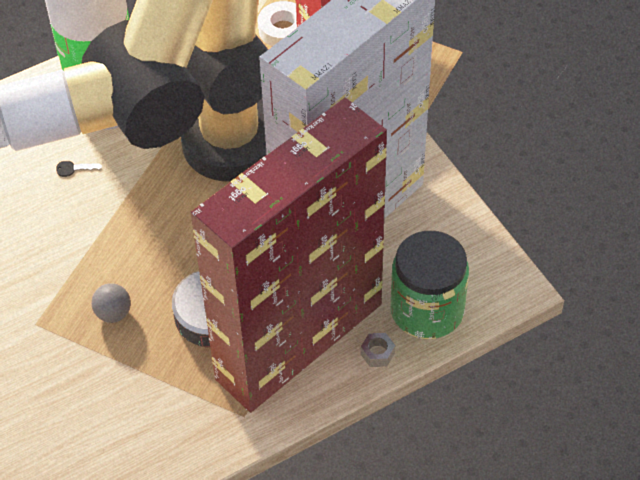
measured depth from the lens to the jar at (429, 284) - 153 cm.
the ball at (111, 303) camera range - 160 cm.
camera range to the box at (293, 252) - 141 cm.
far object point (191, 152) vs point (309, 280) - Point (191, 152).
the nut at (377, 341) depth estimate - 160 cm.
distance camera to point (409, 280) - 154 cm.
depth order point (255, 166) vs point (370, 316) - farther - Point (370, 316).
